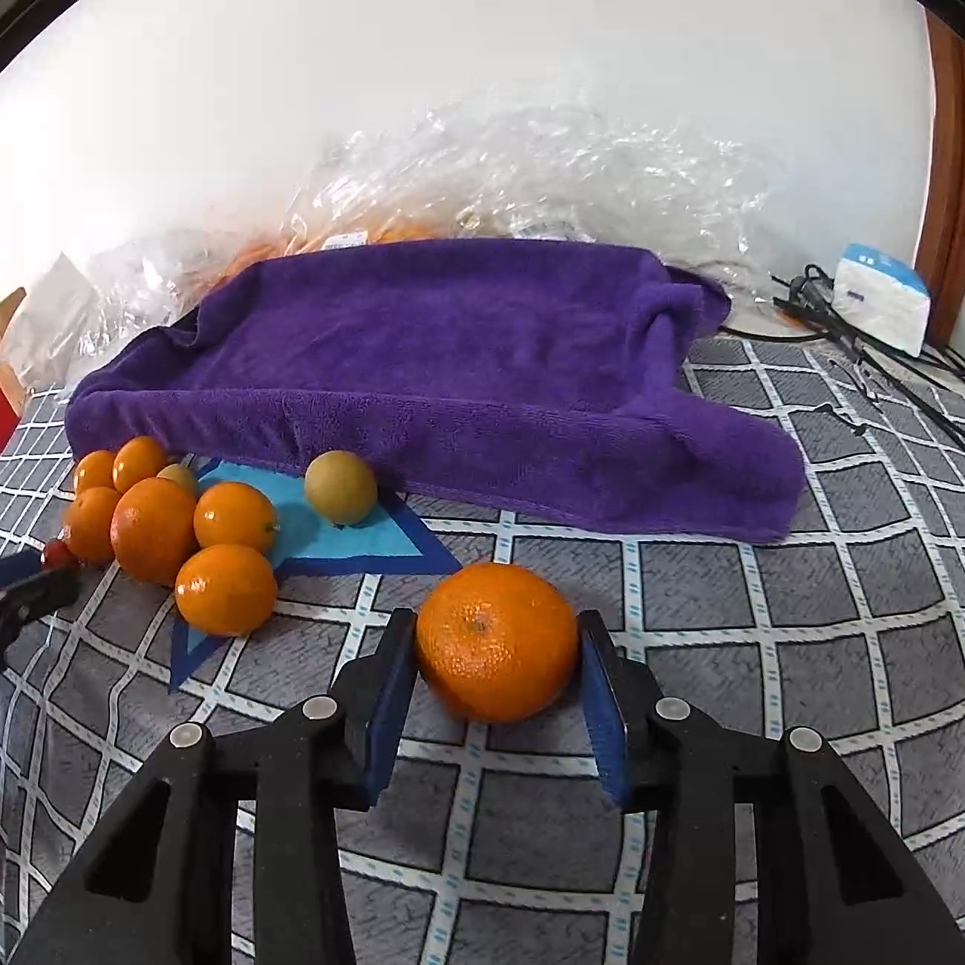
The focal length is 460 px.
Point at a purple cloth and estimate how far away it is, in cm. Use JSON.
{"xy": [501, 373], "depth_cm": 21.0}
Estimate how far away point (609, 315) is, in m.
0.253
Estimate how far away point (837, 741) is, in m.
0.092
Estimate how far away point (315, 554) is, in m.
0.156
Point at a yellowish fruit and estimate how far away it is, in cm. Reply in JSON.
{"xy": [340, 484], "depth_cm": 15.2}
